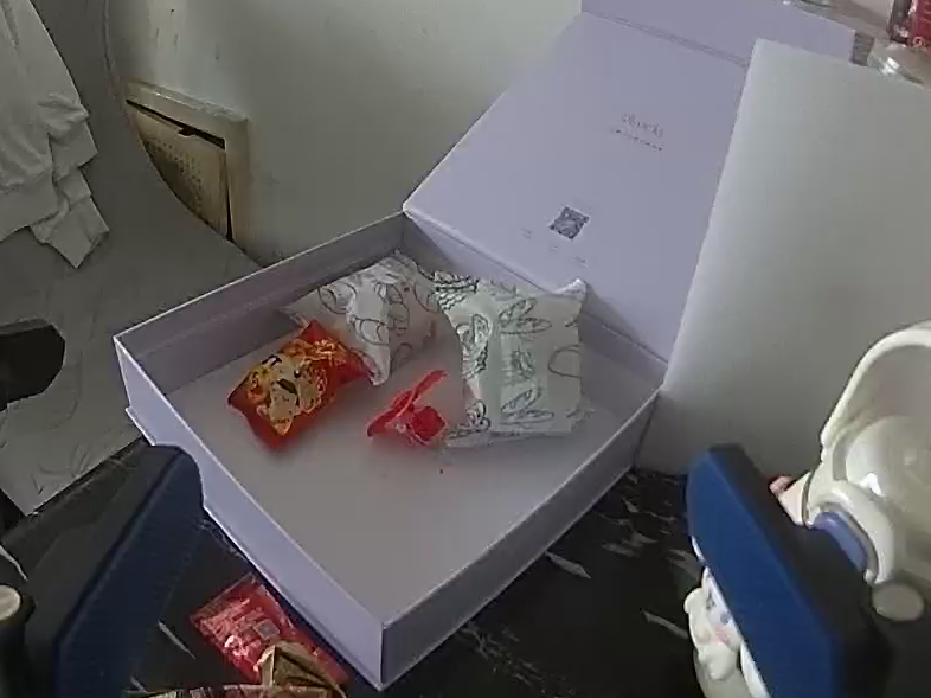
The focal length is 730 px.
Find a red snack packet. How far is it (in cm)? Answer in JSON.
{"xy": [293, 378], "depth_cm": 39.2}
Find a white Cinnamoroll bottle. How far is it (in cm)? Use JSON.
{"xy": [900, 508], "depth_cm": 18.3}
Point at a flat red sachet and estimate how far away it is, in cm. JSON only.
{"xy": [249, 622], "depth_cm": 29.1}
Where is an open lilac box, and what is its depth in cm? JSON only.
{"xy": [451, 603], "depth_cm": 28.1}
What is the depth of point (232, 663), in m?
0.277
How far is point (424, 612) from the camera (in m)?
0.265
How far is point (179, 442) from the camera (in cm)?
33.8
